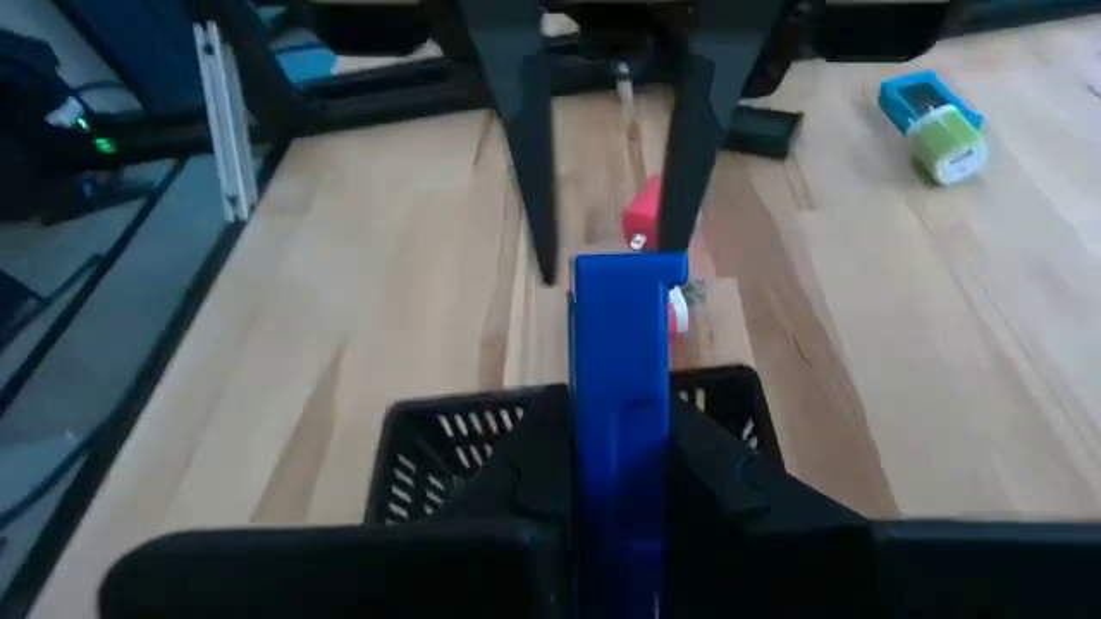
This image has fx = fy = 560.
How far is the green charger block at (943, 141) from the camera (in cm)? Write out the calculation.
Physical size ≈ 4.3 cm
Opposite edges: (920, 118), (974, 172)
Size in pixels = √((974 − 920)² + (172 − 118)²) = 76 px
Distance from the camera = focal length × physical size ÷ size in pixels = 560 × 4.3 ÷ 76 = 31.7 cm
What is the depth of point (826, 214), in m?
0.332
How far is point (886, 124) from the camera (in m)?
0.370
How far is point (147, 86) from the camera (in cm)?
229.8
